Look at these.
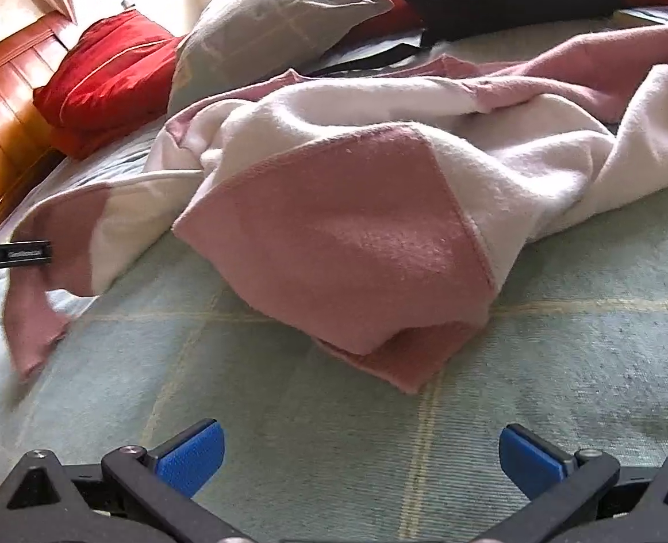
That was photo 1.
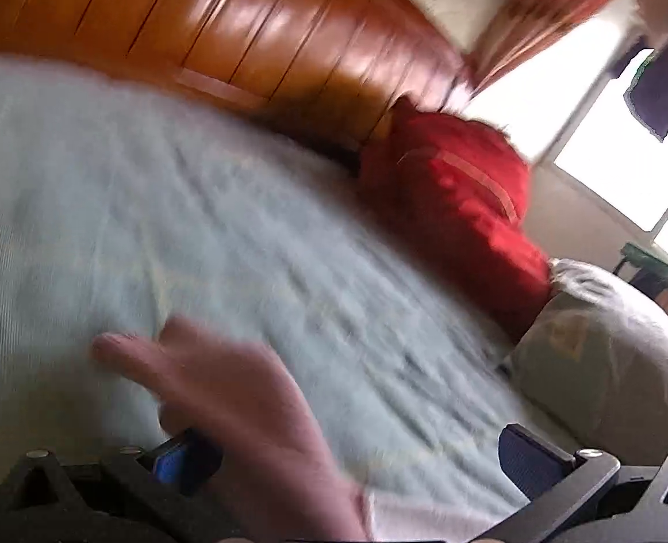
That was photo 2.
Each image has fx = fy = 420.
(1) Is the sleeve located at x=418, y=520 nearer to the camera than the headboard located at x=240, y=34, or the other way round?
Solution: The sleeve is closer.
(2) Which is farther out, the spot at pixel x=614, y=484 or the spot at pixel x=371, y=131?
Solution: The spot at pixel x=371, y=131 lies farther out.
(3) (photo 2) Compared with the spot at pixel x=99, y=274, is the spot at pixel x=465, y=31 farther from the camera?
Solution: yes
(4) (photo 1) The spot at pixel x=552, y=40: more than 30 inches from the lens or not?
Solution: no
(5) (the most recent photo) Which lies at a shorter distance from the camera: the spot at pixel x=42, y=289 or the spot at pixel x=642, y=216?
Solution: That's the spot at pixel x=42, y=289.
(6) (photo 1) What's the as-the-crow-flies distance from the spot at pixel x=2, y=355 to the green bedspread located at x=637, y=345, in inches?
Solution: My estimate is 22.5 inches.
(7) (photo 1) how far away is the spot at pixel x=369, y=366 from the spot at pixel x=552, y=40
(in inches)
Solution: About 20.5 inches apart.
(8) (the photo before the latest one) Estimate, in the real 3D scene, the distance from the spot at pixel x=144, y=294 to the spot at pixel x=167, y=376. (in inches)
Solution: Roughly 4.3 inches.
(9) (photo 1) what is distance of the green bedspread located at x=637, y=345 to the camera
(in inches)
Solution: Looks like 6.0 inches.
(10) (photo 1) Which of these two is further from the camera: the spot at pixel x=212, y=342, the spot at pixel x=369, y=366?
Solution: I'd go with the spot at pixel x=212, y=342.
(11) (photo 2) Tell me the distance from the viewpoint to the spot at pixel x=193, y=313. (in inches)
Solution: It's roughly 10.1 inches from the lens.
